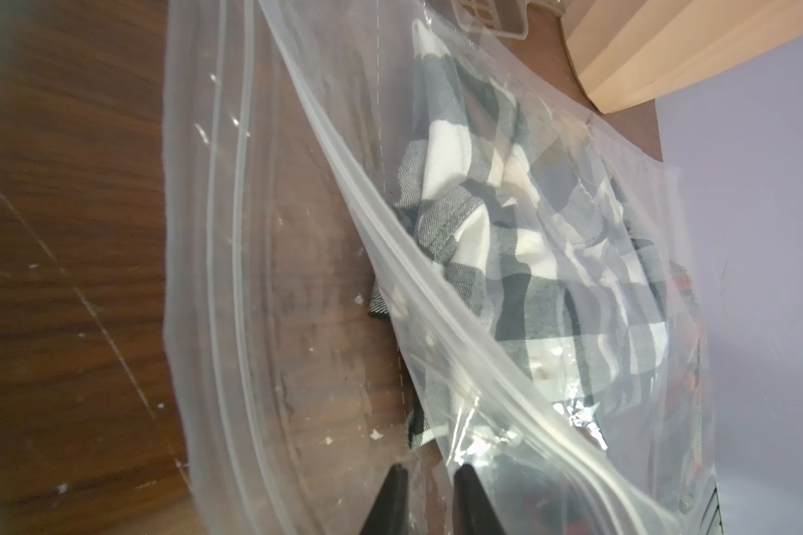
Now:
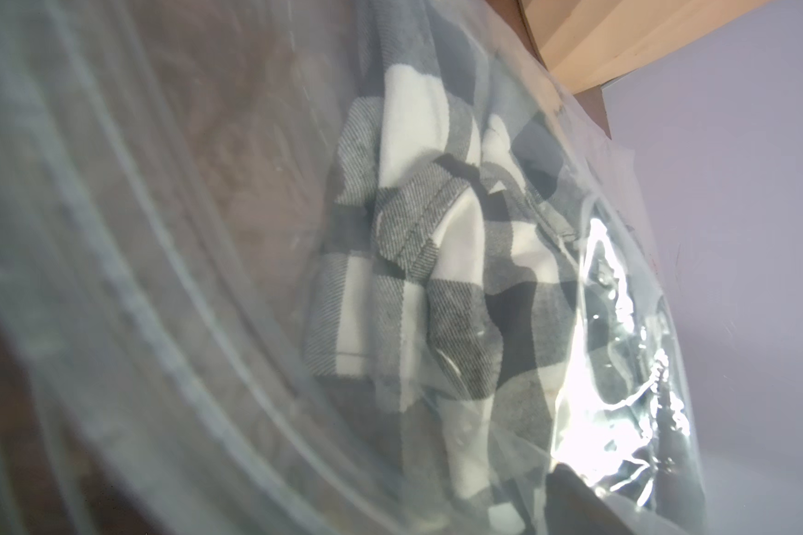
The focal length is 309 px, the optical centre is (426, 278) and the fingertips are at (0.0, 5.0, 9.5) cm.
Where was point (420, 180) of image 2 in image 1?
[450, 197]
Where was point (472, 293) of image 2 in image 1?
[475, 274]
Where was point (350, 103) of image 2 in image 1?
[406, 144]
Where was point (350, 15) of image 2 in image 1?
[408, 84]
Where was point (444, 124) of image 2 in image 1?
[467, 157]
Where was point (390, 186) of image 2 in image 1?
[429, 199]
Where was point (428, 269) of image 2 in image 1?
[449, 255]
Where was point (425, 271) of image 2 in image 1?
[447, 257]
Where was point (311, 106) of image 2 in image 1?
[381, 144]
